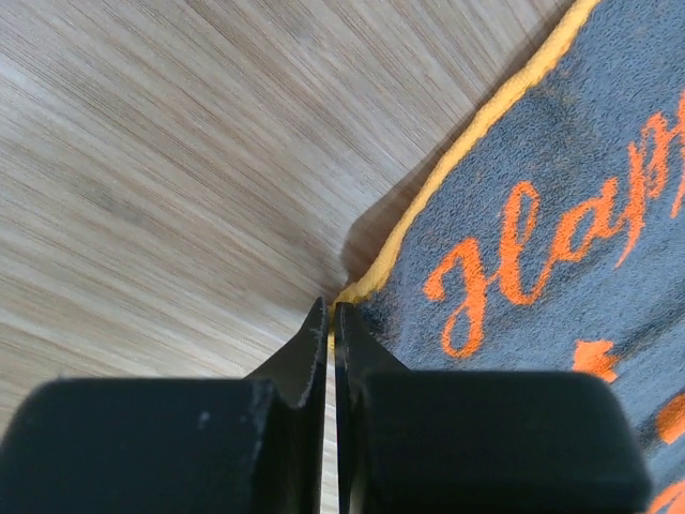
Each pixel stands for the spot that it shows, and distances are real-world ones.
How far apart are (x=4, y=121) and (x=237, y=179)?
56 millimetres

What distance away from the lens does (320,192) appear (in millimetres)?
130

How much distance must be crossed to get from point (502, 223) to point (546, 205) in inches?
0.68

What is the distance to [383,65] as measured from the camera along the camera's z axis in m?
0.116

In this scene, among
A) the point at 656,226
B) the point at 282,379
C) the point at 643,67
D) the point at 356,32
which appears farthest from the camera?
the point at 656,226

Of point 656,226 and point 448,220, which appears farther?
point 656,226

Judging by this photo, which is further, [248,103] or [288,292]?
[288,292]

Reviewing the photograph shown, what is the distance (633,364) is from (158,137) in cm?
23.5

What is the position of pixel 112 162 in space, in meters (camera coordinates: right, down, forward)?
(-0.062, -0.026, 0.111)

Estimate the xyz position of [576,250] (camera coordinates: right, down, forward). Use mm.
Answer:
(91, -4, 162)

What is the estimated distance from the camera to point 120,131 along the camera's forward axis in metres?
0.108

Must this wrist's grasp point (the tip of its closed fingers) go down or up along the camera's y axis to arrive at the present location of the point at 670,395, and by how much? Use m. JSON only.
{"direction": "down", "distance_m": 0.060}

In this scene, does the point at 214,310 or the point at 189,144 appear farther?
the point at 214,310

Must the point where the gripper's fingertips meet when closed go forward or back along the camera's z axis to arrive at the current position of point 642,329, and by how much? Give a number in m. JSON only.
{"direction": "forward", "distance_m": 0.051}

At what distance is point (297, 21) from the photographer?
10.6 cm

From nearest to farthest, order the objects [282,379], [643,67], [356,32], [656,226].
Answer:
[282,379], [356,32], [643,67], [656,226]

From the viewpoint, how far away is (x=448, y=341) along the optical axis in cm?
17.1

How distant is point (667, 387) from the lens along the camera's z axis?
0.765ft

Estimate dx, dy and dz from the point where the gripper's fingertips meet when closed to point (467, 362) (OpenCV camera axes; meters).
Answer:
(0.057, 0.026, 0.031)

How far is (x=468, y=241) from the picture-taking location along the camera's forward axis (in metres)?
0.150

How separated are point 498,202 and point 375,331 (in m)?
0.063

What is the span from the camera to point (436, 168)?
13.5 cm

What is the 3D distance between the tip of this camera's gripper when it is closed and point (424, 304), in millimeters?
35

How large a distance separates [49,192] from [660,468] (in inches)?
14.38

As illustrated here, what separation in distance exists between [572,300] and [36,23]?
197 mm

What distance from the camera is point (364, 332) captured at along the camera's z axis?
113mm

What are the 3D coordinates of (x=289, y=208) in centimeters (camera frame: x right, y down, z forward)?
(-1.7, -1.6, 13.0)
